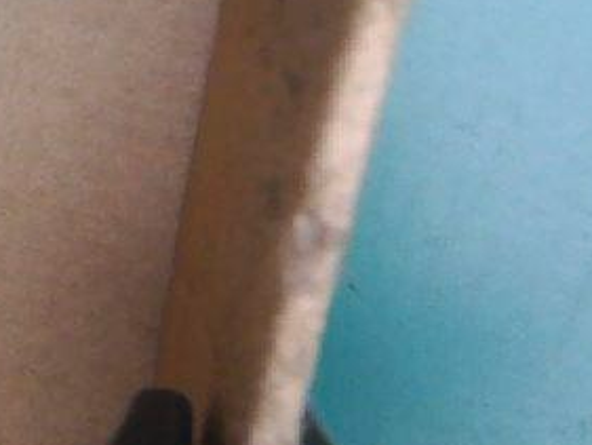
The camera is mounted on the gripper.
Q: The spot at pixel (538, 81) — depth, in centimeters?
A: Looks like 18.5 cm.
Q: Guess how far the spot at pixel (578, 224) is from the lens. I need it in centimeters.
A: It's roughly 18.6 cm from the lens.
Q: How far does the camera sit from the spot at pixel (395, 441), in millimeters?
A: Its depth is about 188 mm.
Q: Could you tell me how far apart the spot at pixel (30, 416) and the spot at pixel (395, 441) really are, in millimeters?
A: It comes to 64 mm.
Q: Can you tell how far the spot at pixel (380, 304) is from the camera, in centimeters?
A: 18.6 cm or so.
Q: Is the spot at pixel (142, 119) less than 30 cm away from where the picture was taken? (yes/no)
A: yes
